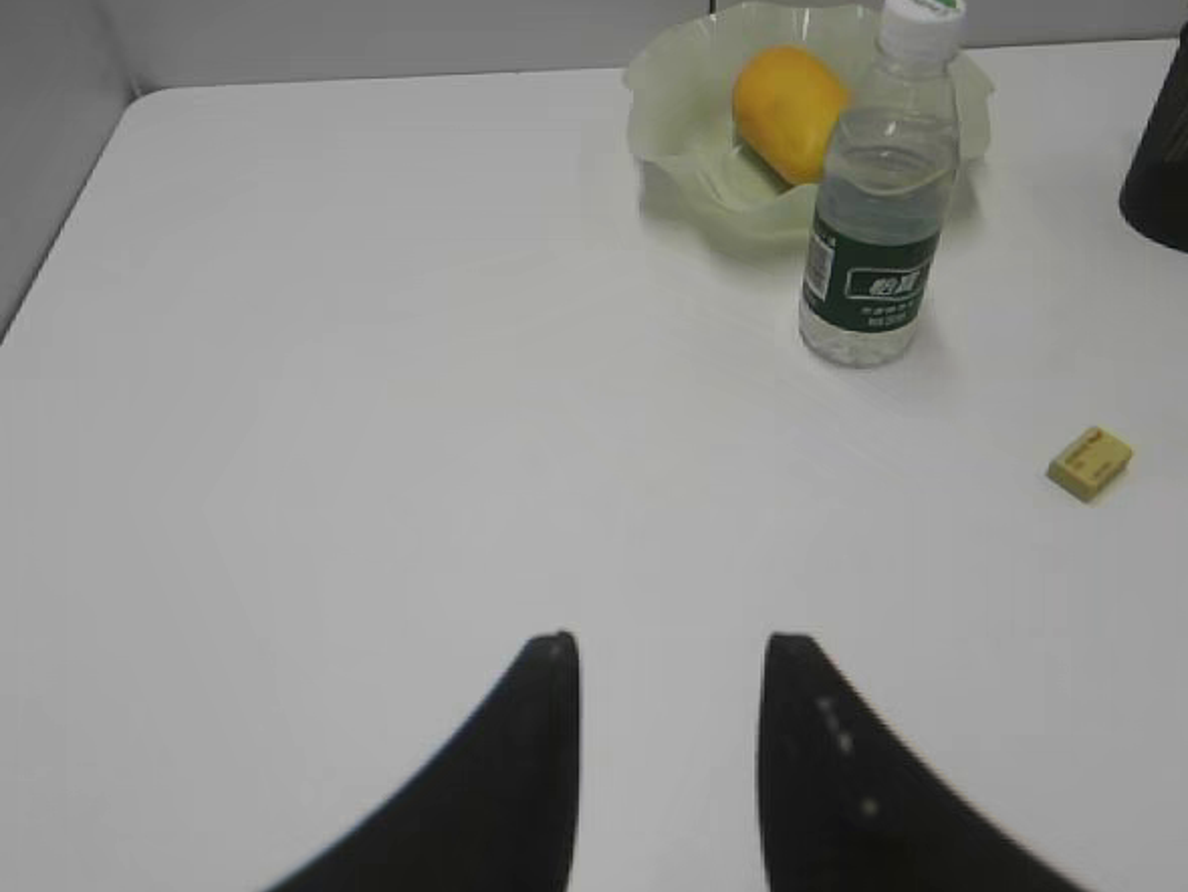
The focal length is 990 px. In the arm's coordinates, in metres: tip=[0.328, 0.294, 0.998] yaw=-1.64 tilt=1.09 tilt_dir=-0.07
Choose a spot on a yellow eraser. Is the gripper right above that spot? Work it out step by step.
Yellow eraser: pixel (1096, 457)
Spot straight below the gripper: below the image
Gap right in the image ≈ 0.196 m
Gap up in the image ≈ 0.235 m
Image right, in the arm's axes = (cos(yaw), sin(yaw)) = (cos(-1.64), sin(-1.64)) = (-0.069, -0.998)
Image up, in the arm's axes = (-sin(yaw), cos(yaw)) = (0.998, -0.069)
Move = gap right × image right + gap up × image up = 0.196 × (-0.069, -0.998) + 0.235 × (0.998, -0.069) = (0.221, -0.212) m
New position = tip + move = (0.328, 0.294) + (0.221, -0.212) = (0.549, 0.082) m
Length of the move = √(0.221² + (-0.212)²) = 0.306 m
Lined up (within 0.02 m)? 0.306 ≥ 0.02, so no
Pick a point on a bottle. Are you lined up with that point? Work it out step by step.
Bottle: pixel (894, 144)
Spot straight below the gripper: below the image
Gap right in the image ≈ 0.099 m
Gap up in the image ≈ 0.314 m
Image right, in the arm's axes = (cos(yaw), sin(yaw)) = (cos(-1.64), sin(-1.64)) = (-0.069, -0.998)
Image up, in the arm's axes = (-sin(yaw), cos(yaw)) = (0.998, -0.069)
Move = gap right × image right + gap up × image up = 0.099 × (-0.069, -0.998) + 0.314 × (0.998, -0.069) = (0.307, -0.120) m
New position = tip + move = (0.328, 0.294) + (0.307, -0.120) = (0.635, 0.174) m
Length of the move = √(0.307² + (-0.120)²) = 0.330 m
Lined up (within 0.02 m)? 0.330 ≥ 0.02, so no
